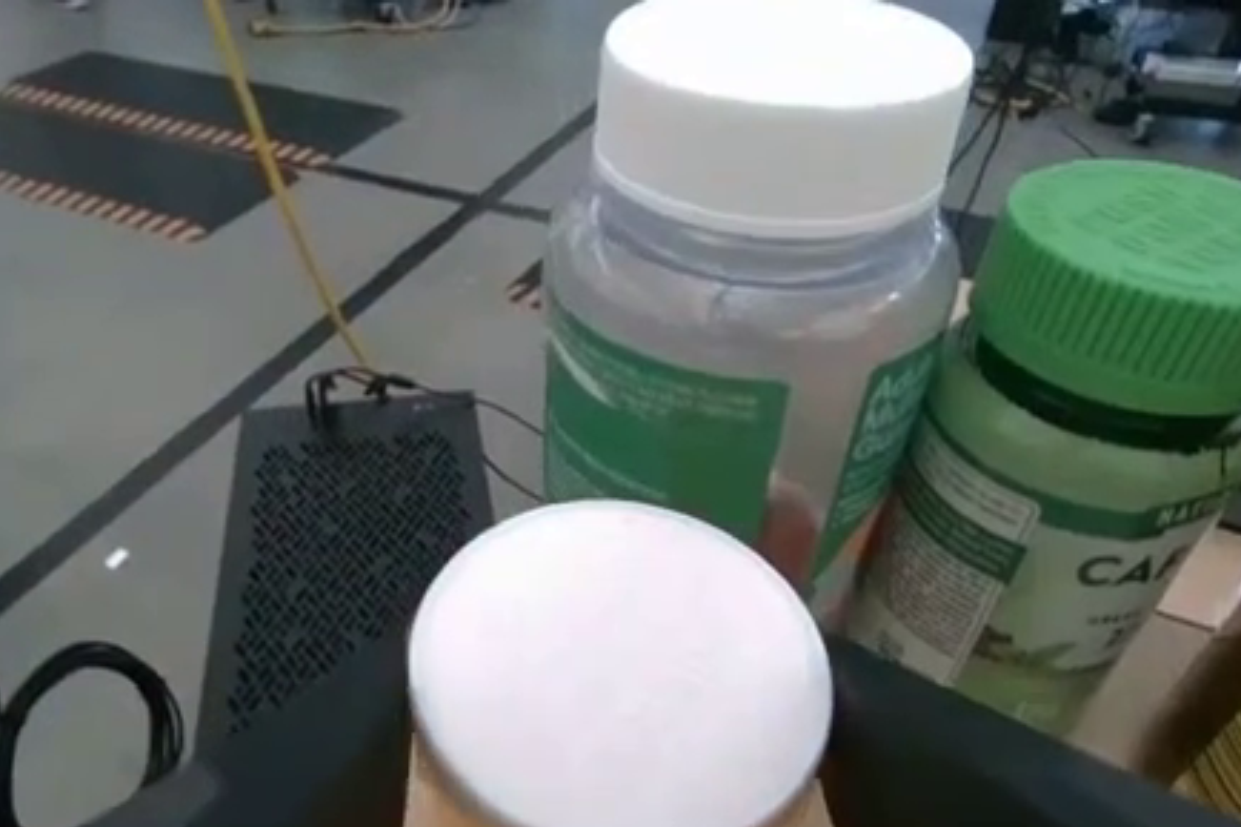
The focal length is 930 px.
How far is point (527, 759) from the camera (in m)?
0.09
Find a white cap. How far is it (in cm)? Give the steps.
Pixel: (782, 101)
Opposite edges: (599, 118), (959, 118)
Apparent size = 959 - 599 = 360 px
Physical size: about 5.0 cm
Distance from the camera = focal length * physical size / apparent size = 930 * 5.0 / 360 = 12.9 cm
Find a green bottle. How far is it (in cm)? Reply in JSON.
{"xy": [1162, 284], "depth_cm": 12.2}
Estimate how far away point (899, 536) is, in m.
0.17
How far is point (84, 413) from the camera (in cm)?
188.1
